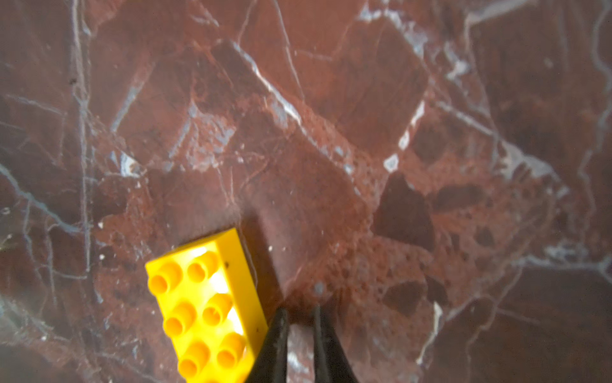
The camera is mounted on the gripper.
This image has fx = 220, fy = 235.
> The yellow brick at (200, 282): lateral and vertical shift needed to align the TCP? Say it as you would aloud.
left by four centimetres / up by two centimetres
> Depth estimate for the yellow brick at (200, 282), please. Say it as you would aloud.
eight centimetres
